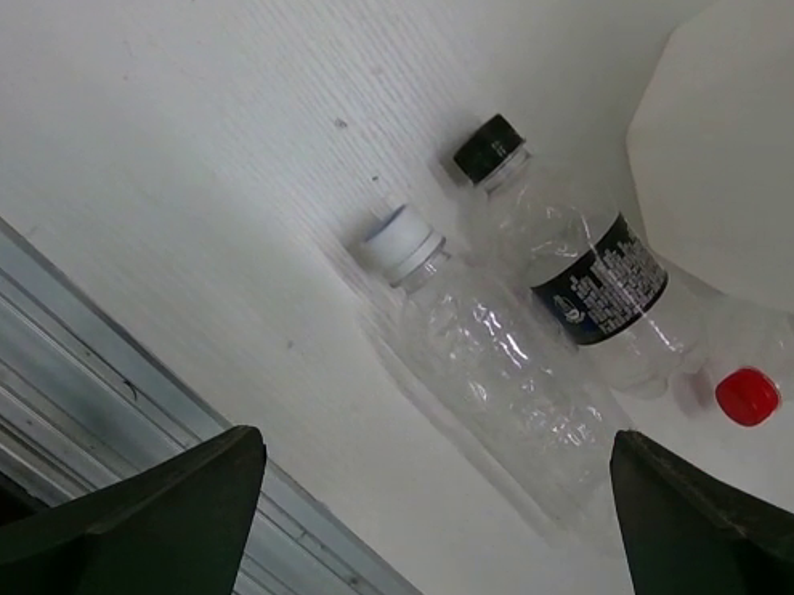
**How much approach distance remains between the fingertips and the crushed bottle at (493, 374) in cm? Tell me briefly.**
I'd say 13.2 centimetres.

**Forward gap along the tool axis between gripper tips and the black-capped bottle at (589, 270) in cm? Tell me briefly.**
Estimated 13.5 centimetres.

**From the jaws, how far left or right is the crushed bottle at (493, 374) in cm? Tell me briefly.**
My estimate is 2.4 centimetres right.

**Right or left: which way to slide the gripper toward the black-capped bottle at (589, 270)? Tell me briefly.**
Right, judging by the image.

